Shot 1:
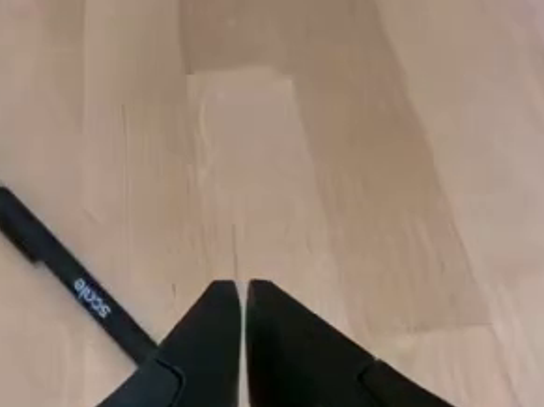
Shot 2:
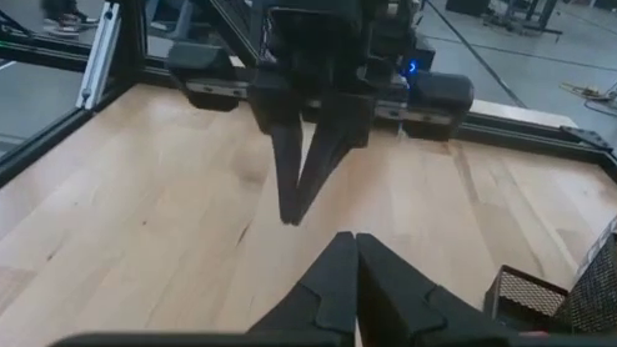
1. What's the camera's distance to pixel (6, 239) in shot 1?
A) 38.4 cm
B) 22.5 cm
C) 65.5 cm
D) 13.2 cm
B) 22.5 cm
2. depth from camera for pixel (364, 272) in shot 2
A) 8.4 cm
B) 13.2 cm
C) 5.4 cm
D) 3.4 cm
A) 8.4 cm
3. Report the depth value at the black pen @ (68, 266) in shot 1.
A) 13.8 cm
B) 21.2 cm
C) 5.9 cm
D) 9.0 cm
B) 21.2 cm
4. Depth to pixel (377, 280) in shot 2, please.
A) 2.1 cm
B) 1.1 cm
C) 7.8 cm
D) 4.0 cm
C) 7.8 cm
